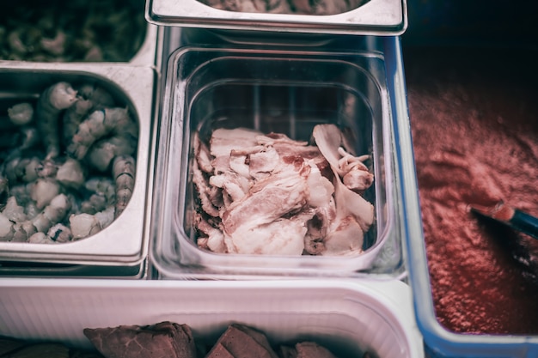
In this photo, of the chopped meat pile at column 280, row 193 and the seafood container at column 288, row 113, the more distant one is the seafood container.
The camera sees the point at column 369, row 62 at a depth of 470 mm.
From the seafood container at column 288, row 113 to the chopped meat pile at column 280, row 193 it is 91 mm.
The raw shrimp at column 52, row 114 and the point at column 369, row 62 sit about 221 mm from each other.
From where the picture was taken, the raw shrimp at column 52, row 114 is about 464 mm away.
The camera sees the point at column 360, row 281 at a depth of 404 mm.
